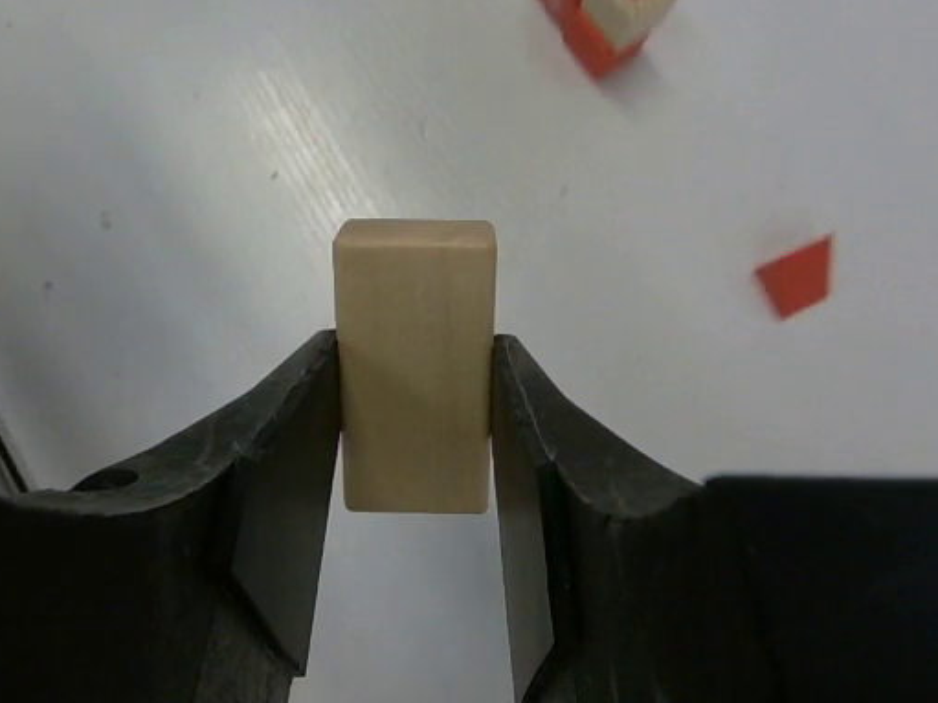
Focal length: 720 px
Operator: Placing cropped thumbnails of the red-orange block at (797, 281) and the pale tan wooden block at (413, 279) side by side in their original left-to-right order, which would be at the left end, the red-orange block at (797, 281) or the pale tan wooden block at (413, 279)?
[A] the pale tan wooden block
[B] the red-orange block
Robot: [A] the pale tan wooden block
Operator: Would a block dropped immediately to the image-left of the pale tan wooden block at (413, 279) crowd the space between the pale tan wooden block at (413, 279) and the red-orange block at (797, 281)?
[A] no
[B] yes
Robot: [A] no
